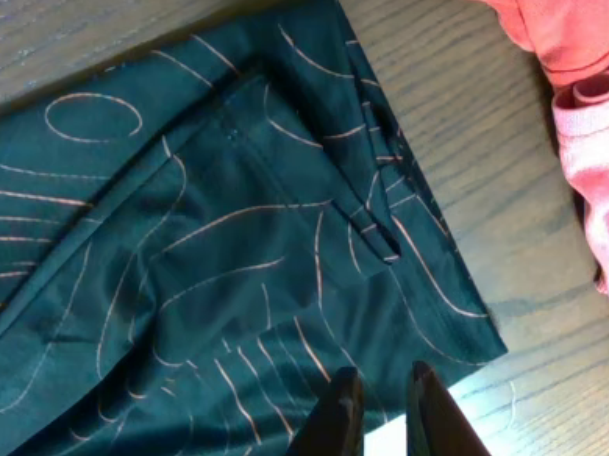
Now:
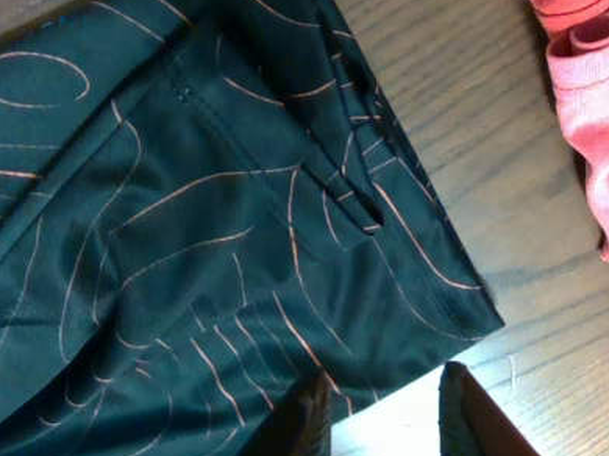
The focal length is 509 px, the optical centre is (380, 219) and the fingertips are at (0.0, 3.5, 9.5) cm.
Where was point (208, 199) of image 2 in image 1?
[247, 228]
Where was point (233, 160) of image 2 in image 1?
[273, 194]
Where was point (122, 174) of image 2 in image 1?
[168, 203]
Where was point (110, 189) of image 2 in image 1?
[156, 217]
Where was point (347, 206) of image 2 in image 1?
[369, 238]
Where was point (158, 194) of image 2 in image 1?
[198, 223]
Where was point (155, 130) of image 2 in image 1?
[202, 165]
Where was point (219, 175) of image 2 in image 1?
[259, 208]
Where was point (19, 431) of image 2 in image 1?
[46, 447]
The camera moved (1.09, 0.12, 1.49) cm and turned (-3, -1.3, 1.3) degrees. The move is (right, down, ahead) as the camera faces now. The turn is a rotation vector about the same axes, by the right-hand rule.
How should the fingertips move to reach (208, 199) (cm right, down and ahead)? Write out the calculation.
Same point in image 1: (247, 228)
Lens distortion: small
With the camera's turn undone = (247, 228) rotated by (3, 1.3, -1.3) degrees = (259, 204)
Shift in x = 259 - 208 = 51 px
Pixels from centre = 259 - 380 = -121 px
Depth = (focal length * move right - pixels from centre * move ahead) / shift = (509 * 1.09 - (-121) * 1.49) / 51 = (554.81 - (-180.29)) / 51 = 735.1 / 51 = 14.4 cm
Right of the camera = (x - centre x) * depth / focal length = (208 - 380) * 14.4 / 509 = -4.9 cm
Down from the camera = (y - centre y) * depth / focal length = (199 - 219) * 14.4 / 509 = -0.6 cm
Offset = (right, down, depth) - fingertips = (-4.9, -0.6, 14.4) - (0.0, 3.5, 9.5) = (-4.9, -4.1, 4.9) cm
Between the fingers? no
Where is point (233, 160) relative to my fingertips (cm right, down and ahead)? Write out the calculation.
Same point in image 1: (273, 194)
Lens distortion: small
With the camera's turn undone = (273, 194) rotated by (3, 1.3, -1.3) degrees = (284, 170)
Shift in x = 284 - 233 = 51 px
Pixels from centre = 284 - 380 = -96 px
Depth = (focal length * move right - pixels from centre * move ahead) / shift = (509 * 1.09 - (-96) * 1.49) / 51 = (554.81 - (-143.04)) / 51 = 697.85 / 51 = 13.7 cm
Right of the camera = (x - centre x) * depth / focal length = (233 - 380) * 13.7 / 509 = -4.0 cm
Down from the camera = (y - centre y) * depth / focal length = (160 - 219) * 13.7 / 509 = -1.6 cm
Offset = (right, down, depth) - fingertips = (-4.0, -1.6, 13.7) - (0.0, 3.5, 9.5) = (-4.0, -5.1, 4.2) cm
Between the fingers? no
